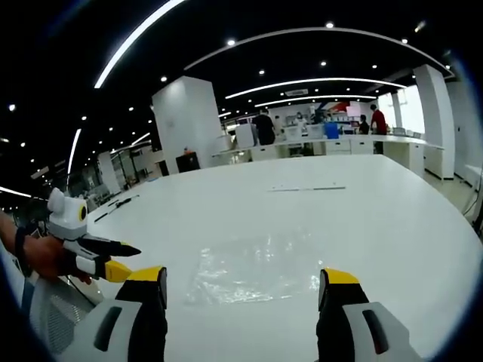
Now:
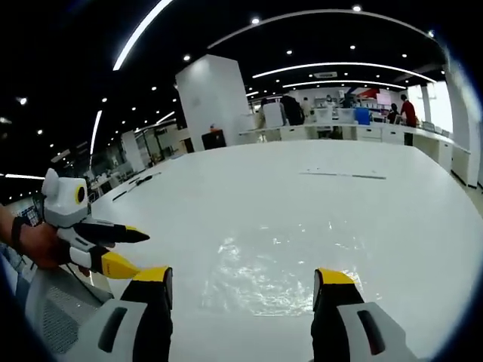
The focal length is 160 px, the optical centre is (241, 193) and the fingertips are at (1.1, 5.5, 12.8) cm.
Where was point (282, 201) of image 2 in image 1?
[253, 217]
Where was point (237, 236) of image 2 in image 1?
[213, 246]
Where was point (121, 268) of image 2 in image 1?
[121, 273]
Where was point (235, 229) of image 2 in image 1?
[211, 241]
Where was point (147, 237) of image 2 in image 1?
[139, 252]
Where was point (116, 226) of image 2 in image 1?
[112, 242]
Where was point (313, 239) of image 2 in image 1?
[282, 248]
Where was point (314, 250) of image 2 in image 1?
[282, 255]
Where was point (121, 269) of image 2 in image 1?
[121, 274]
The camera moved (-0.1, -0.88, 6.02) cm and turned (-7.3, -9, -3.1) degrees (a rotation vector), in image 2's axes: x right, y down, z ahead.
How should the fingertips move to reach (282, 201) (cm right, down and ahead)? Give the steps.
In image 1: (253, 217)
Lens distortion: small
With the camera's turn undone = (253, 217) rotated by (7.3, 9, 3.1) degrees = (278, 198)
Shift in x = 278 - 282 = -4 px, too small to triangulate
Estimated depth: about 37.6 cm
Right of the camera: about 9.9 cm
Down from the camera: about 2.0 cm
From the fingertips = (right, down, depth) - fingertips = (9.9, 2.0, 37.6) - (1.1, 5.5, 12.8) = (8.8, -3.5, 24.8) cm
Between the fingers? no
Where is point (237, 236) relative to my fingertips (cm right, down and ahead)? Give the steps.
In image 1: (213, 246)
Lens distortion: too large to triangulate
Estimated depth: about 29.9 cm
Right of the camera: about -0.8 cm
Down from the camera: about 8.3 cm
From the fingertips = (right, down, depth) - fingertips = (-0.8, 8.3, 29.9) - (1.1, 5.5, 12.8) = (-1.9, 2.8, 17.1) cm
Between the fingers? no
